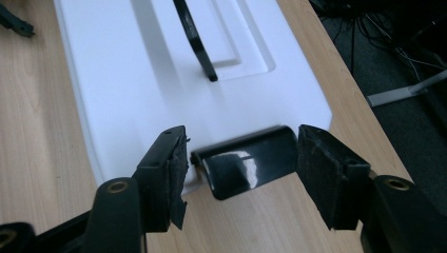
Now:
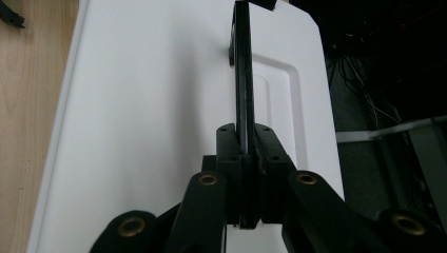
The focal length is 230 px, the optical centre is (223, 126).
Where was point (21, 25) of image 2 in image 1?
[32, 32]
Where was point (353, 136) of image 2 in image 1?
[392, 95]
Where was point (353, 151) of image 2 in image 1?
[396, 111]
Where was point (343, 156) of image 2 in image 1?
[385, 119]
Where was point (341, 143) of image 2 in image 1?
[379, 105]
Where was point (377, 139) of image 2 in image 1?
[423, 93]
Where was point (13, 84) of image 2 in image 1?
[34, 87]
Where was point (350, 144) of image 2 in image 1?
[391, 105]
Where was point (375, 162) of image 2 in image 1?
[426, 118]
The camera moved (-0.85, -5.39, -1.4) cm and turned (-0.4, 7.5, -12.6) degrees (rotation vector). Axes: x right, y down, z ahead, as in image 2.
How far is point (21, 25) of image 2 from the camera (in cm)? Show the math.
Match in image 1: (32, 32)
Lens distortion: small
Without the rotation = (32, 32) rotated by (0.4, -7.5, 12.6) degrees = (4, -30)
Parallax in y = -30 - 25 = -55 px
Pixels from centre = -30 - 126 = -156 px
Depth = (focal length * move down - pixels from centre * move ahead) / parallax = (230 * (-5.39) - (-156) * (-1.4)) / (-55) = (-1239.7 - 218.4) / (-55) = -1458.1 / (-55) = 26.5 cm
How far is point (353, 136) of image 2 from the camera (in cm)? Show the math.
Match in image 1: (392, 95)
Lens distortion: small
Without the rotation = (392, 95) rotated by (0.4, -7.5, 12.6) degrees = (352, 127)
Parallax in y = 127 - 136 = -9 px, too small to triangulate
Estimated depth: about 147.9 cm
